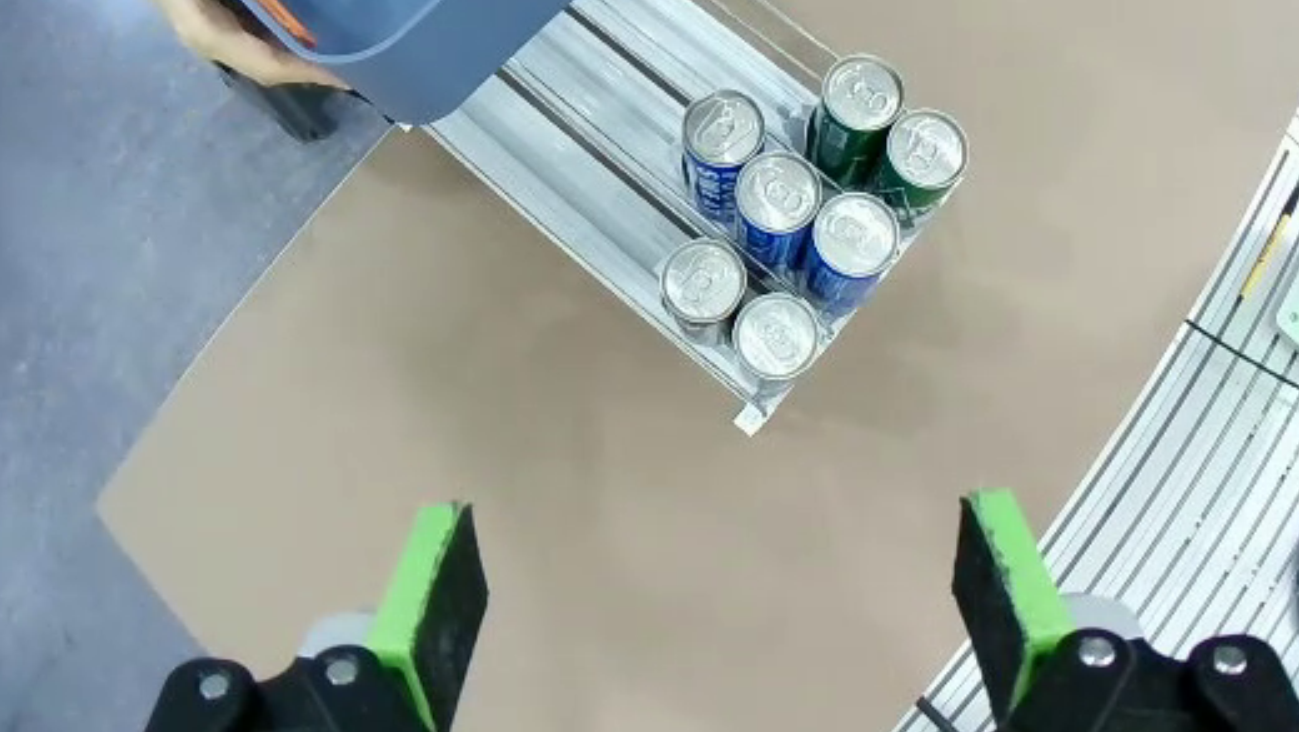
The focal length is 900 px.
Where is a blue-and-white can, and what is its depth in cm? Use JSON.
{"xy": [780, 188], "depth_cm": 53.2}
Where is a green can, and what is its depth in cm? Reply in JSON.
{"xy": [863, 91], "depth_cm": 54.9}
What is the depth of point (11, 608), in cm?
135.7
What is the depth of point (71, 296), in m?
1.541
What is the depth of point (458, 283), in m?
0.663
